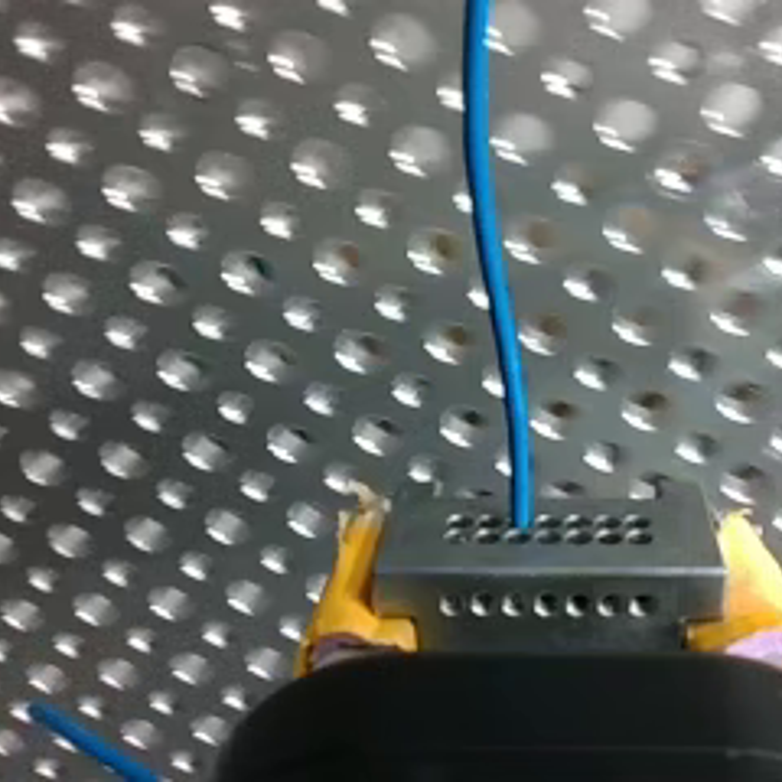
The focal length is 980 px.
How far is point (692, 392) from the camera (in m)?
0.208
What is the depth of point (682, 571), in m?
0.114
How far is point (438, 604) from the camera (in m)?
0.116
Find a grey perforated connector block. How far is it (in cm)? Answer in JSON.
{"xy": [591, 581], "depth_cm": 11.4}
